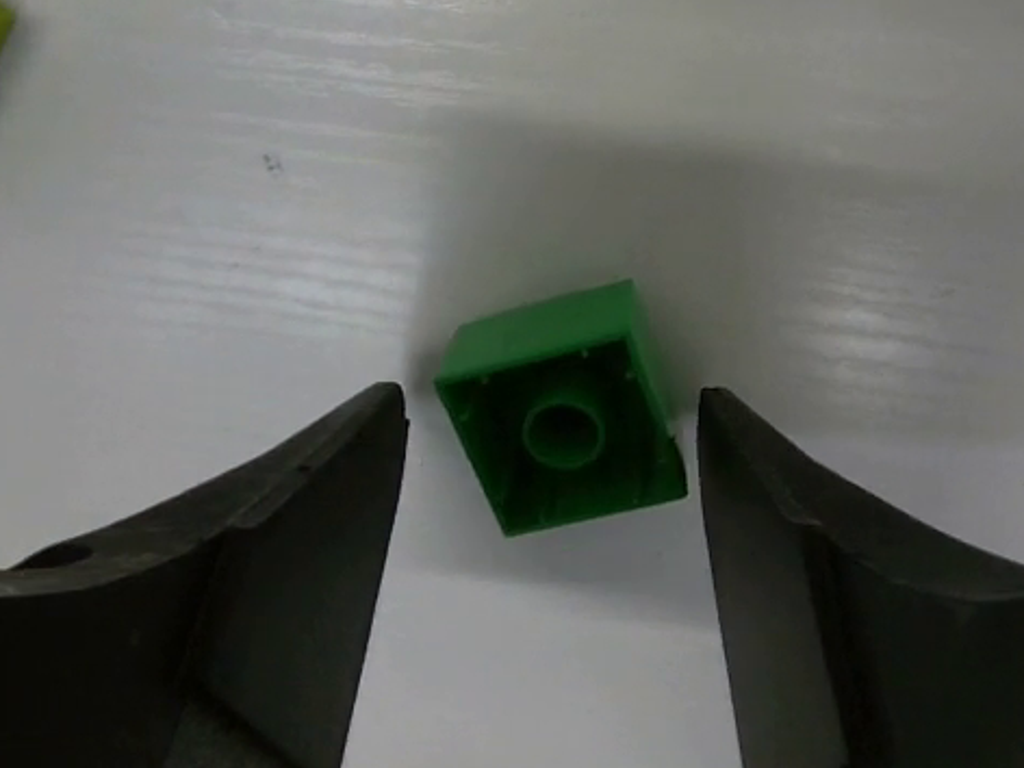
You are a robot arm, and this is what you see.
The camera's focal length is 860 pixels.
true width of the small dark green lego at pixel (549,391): 32 mm
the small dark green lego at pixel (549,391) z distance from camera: 132 mm
